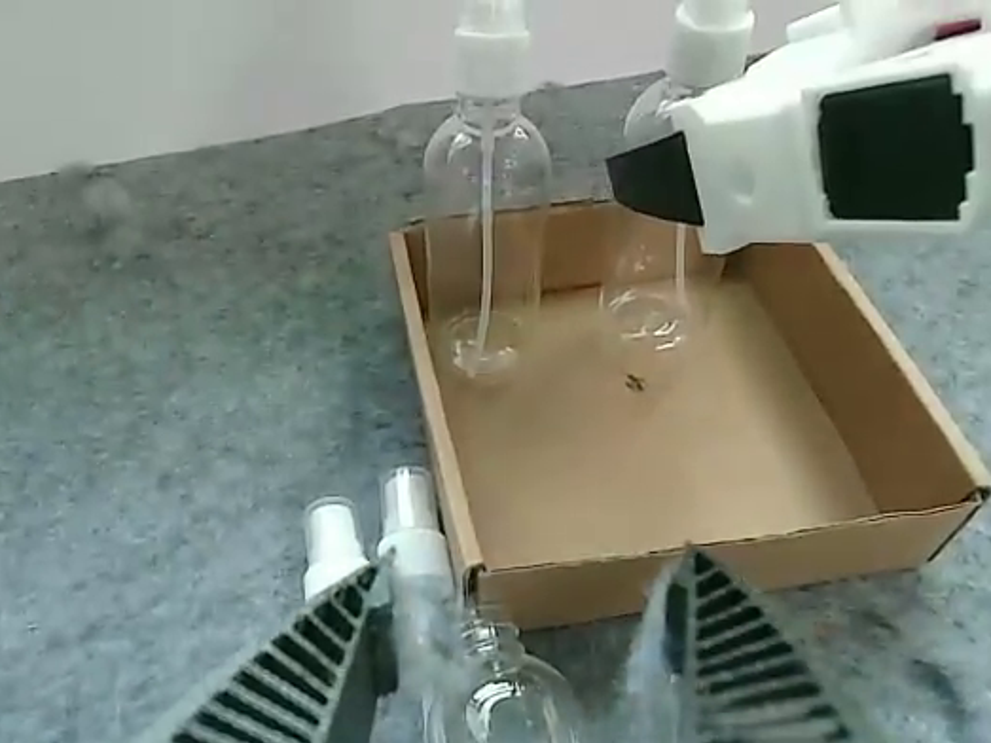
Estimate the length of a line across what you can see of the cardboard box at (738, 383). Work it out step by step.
Real size ~ 15.3 cm
Edges: (429, 435), (906, 356)
Apparent size = sqrt((906 - 429)**2 + (435 - 356)**2) = 483 px
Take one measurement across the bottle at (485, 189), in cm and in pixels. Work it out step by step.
Real size ~ 4.0 cm
Edges: (427, 189), (550, 189)
Apparent size = 550 - 427 = 123 px
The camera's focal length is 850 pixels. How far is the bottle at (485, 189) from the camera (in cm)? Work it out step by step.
Distance = focal length * real size / apparent size = 850 * 4.0 / 123 = 27.6 cm
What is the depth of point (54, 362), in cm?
33.3
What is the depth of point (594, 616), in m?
0.258
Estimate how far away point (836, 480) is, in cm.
29.2
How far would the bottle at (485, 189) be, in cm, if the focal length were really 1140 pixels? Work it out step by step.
Distance = focal length * real size / apparent size = 1140 * 4.0 / 123 = 37.1 cm
